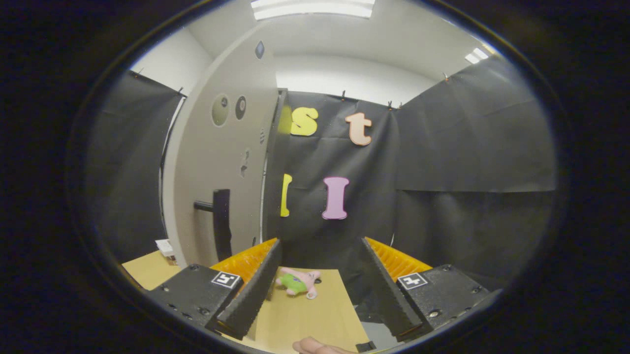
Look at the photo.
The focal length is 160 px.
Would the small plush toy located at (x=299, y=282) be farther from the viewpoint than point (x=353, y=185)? Nope
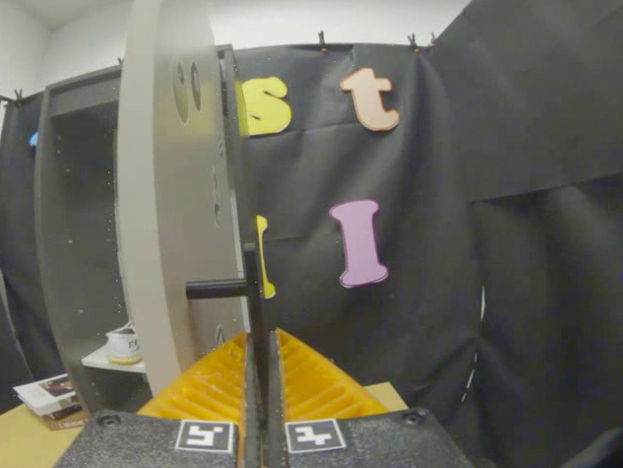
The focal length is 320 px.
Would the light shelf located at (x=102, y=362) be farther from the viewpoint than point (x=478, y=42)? Nope
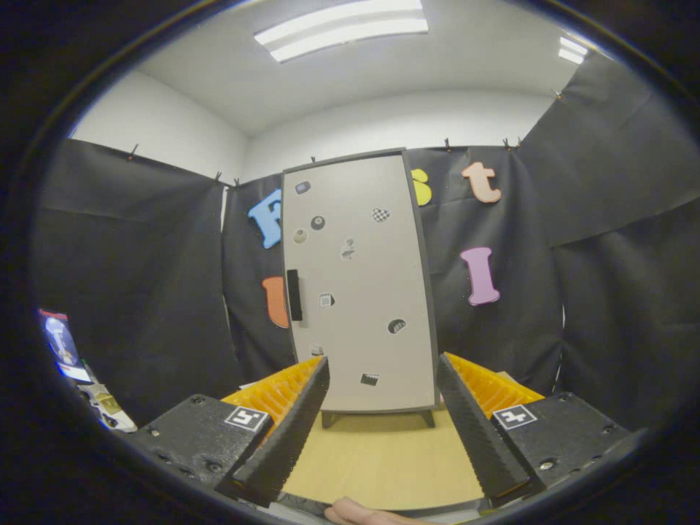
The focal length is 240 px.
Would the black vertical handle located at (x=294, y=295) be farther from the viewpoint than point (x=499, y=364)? Nope
